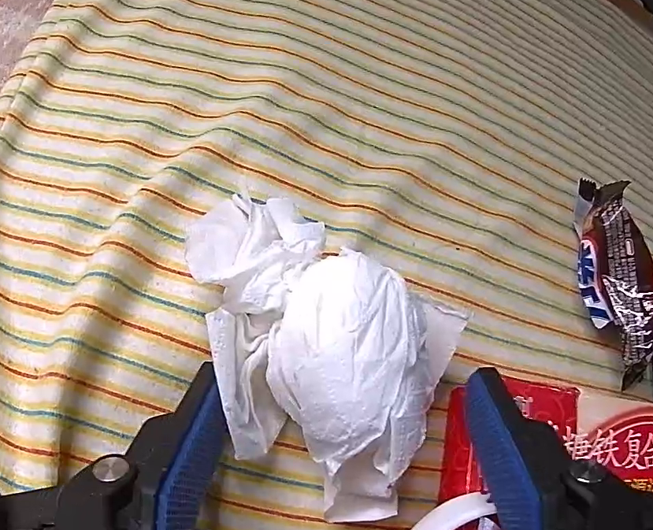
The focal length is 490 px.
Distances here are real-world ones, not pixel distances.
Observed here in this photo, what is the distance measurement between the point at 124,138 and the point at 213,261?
5.1cm

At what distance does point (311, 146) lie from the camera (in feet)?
0.502

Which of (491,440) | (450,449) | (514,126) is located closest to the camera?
(491,440)

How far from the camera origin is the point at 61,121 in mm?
131

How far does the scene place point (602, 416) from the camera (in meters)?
0.130

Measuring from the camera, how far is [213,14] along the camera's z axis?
16.3 cm

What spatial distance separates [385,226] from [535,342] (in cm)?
6.6

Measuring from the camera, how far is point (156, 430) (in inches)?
3.46

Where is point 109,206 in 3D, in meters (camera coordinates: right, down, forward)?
(-0.060, -0.016, 0.124)

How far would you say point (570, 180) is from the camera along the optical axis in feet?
0.627

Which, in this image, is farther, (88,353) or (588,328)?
(588,328)

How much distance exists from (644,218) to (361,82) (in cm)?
15.5

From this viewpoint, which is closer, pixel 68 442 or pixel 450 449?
pixel 68 442

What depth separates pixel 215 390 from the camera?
104 mm

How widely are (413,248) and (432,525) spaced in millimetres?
84

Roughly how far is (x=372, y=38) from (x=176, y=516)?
18.0 centimetres

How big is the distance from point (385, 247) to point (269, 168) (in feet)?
0.140

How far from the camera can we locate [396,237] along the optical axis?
0.494 feet

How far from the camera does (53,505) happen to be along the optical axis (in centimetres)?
6.9

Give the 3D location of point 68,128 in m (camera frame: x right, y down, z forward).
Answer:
(-0.080, -0.041, 0.130)

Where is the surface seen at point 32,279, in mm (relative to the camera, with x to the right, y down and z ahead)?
(-77, 4, 110)

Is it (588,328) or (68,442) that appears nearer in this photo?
(68,442)

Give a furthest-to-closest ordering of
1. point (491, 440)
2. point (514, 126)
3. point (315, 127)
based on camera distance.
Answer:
1. point (514, 126)
2. point (315, 127)
3. point (491, 440)
